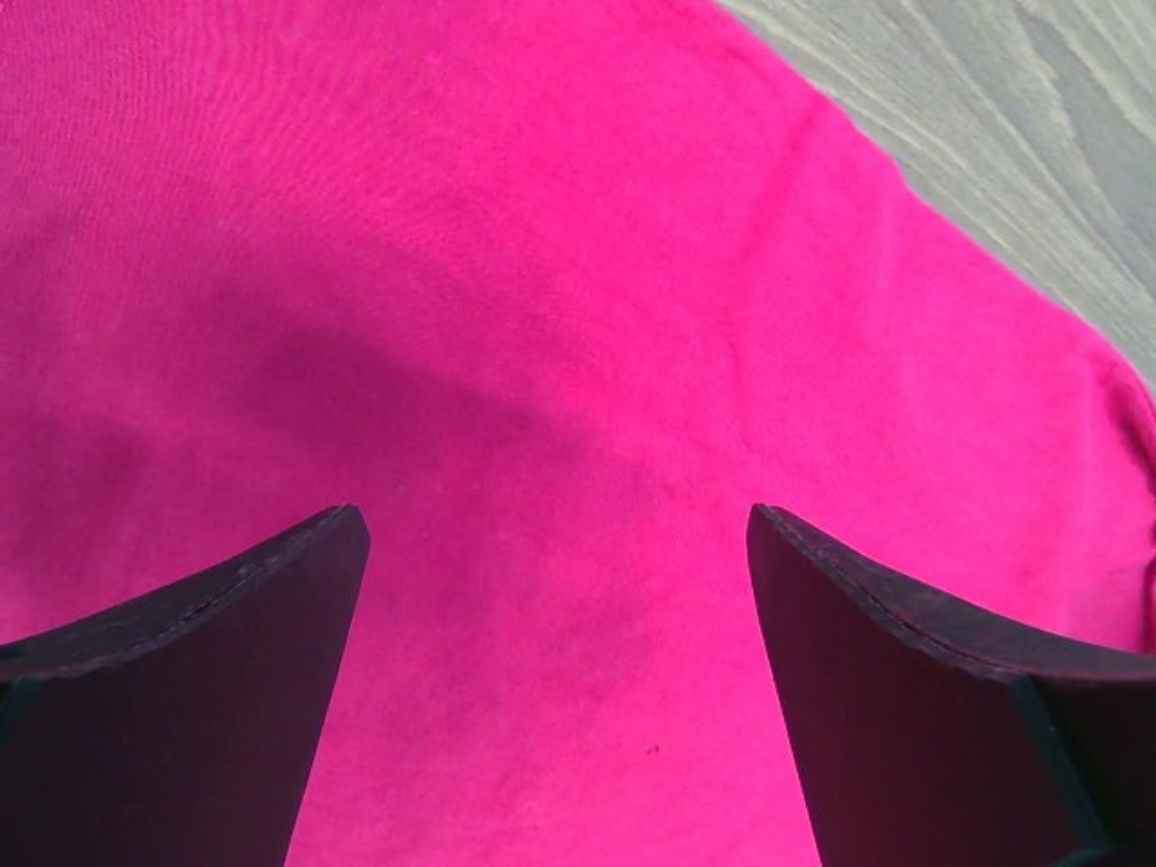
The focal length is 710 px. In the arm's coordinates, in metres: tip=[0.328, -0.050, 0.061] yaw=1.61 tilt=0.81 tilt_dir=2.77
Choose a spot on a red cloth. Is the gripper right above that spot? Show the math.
Red cloth: at (544, 280)
Spot straight below the gripper: (495, 477)
Error right in the picture ≈ 0.014 m
Error up in the picture ≈ 0.052 m
Picture right, in the arm's axes = (cos(yaw), sin(yaw)) = (cos(1.61), sin(1.61)) = (-0.039, 0.999)
Picture up, in the arm's axes = (-sin(yaw), cos(yaw)) = (-0.999, -0.039)
Move = error right · picture right + error up · picture up = 0.014 · (-0.039, 0.999) + 0.052 · (-0.999, -0.039) = (-0.052, 0.012) m
New position = tip + move = (0.328, -0.050) + (-0.052, 0.012) = (0.276, -0.038) m
Length of the move = √((-0.052)² + 0.012²) = 0.053 m
Lined up (within 0.02 m)? 0.053 ≥ 0.02, so no
